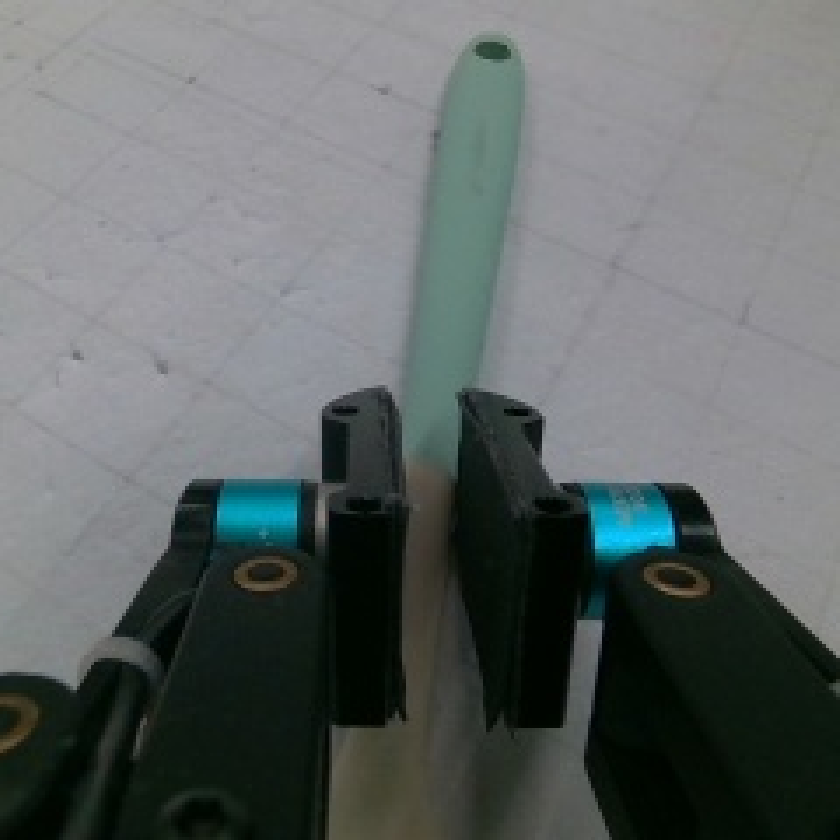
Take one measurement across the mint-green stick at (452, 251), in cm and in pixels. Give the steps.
True size ≈ 1.4 cm
Endpoints: (420, 246), (500, 259)
Size in the image = √((500 − 420)² + (259 − 246)²) = 81 px
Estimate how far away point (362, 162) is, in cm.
15.0
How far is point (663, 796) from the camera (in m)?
0.061
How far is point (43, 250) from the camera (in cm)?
13.7
